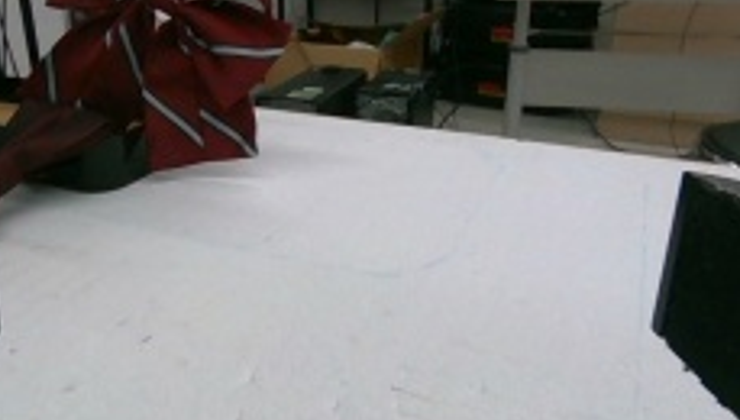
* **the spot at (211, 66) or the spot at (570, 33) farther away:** the spot at (570, 33)
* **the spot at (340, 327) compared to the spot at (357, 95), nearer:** the spot at (340, 327)
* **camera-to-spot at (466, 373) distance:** 23 centimetres
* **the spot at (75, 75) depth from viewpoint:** 36 centimetres
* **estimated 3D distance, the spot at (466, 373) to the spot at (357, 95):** 168 centimetres
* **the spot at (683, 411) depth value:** 22 centimetres
